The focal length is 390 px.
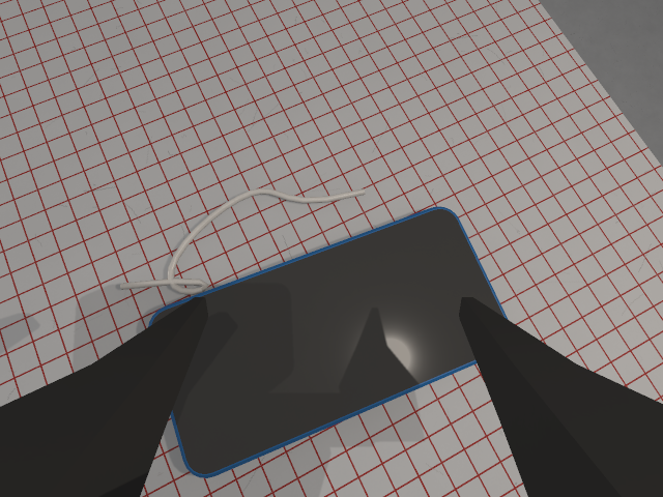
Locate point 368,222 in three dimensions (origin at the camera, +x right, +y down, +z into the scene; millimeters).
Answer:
(19, -14, 201)

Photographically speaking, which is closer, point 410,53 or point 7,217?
point 7,217

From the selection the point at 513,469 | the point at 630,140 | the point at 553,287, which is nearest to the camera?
the point at 513,469

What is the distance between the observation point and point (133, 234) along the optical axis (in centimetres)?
19.4

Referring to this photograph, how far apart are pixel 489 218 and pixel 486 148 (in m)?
0.040

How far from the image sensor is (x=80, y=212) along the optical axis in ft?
0.643

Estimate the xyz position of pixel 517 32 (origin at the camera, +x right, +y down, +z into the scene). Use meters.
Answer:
(0.110, -0.128, 0.233)

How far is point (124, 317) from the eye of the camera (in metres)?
0.185

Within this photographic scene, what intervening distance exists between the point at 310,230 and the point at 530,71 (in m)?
0.159

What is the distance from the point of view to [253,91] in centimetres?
21.6

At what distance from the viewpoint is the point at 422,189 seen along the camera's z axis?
20.6 centimetres

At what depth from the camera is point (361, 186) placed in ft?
0.673

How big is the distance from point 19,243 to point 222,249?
9.8 centimetres

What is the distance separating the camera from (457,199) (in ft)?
0.674

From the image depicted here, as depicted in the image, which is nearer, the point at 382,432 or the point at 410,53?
the point at 382,432

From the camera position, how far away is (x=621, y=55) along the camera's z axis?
1367mm

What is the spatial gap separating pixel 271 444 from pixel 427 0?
0.256 m
